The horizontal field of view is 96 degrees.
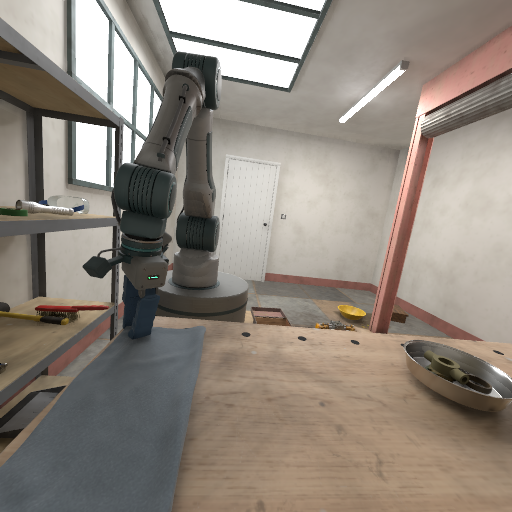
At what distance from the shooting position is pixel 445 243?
2998 mm

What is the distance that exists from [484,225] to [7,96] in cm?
392.3

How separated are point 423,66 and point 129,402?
9.855 ft

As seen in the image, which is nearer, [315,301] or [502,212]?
[502,212]

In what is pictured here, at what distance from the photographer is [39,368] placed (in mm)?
758

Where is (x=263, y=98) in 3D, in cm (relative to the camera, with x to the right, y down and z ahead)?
(9.5, -198.9, 290.2)

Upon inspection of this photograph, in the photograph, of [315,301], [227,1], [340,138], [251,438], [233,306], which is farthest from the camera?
[340,138]

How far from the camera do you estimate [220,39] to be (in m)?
1.999

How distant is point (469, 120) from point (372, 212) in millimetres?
2433

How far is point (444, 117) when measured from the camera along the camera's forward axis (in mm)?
1960

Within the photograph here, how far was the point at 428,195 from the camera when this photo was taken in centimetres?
334.6

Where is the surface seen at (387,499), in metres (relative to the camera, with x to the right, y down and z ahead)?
(0.122, 0.225, 0.213)

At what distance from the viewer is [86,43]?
4.496 feet

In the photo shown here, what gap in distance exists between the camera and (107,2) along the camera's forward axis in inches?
60.22

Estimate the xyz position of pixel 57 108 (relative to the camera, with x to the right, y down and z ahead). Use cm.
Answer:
(-89.7, -66.7, 103.8)

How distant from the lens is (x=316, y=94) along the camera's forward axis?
2.660 metres

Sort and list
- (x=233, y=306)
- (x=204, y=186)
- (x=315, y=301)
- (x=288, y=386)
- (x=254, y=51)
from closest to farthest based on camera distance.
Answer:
(x=288, y=386)
(x=204, y=186)
(x=233, y=306)
(x=254, y=51)
(x=315, y=301)

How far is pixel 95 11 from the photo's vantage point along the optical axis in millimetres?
1417

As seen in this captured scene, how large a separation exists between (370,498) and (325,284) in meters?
4.332

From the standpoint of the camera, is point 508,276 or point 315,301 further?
point 315,301

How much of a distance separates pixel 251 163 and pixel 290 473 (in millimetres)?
3933

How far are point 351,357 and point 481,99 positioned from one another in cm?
232.1

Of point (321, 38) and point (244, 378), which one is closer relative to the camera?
point (244, 378)
